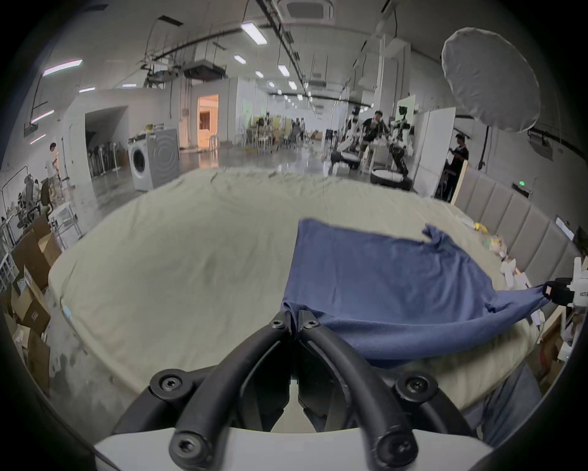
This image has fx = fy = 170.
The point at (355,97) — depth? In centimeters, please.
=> around 528.7 cm
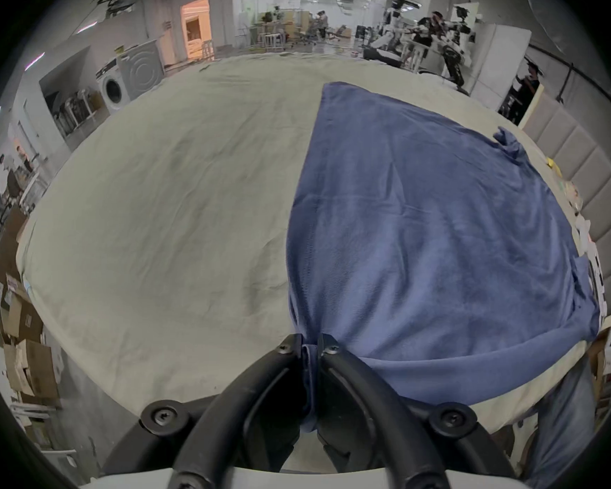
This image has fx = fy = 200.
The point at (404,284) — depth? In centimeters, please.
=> around 13.0 cm
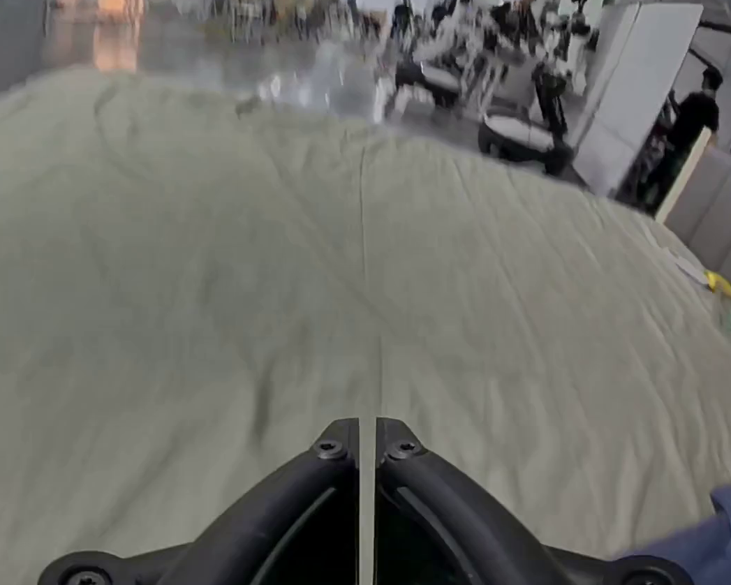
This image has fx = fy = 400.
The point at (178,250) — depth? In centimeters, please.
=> around 39.4 cm
